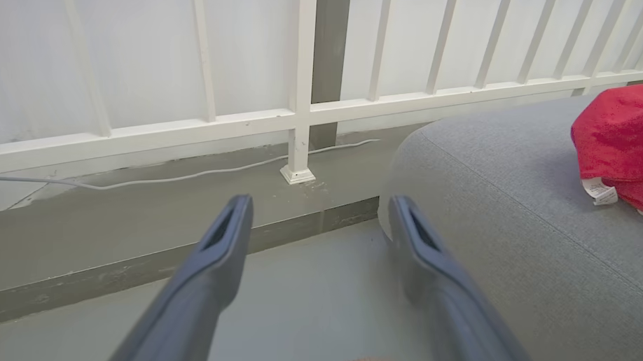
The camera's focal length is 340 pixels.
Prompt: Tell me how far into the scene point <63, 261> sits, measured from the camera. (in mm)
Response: The camera is 591 mm from point <63, 261>.

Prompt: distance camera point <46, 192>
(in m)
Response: It's 0.747 m away.

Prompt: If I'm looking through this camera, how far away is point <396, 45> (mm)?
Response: About 1049 mm.

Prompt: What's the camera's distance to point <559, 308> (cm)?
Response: Approximately 38.7 cm.

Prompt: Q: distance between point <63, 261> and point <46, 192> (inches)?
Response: ~10.1 in

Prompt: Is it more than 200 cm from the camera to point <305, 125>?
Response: no

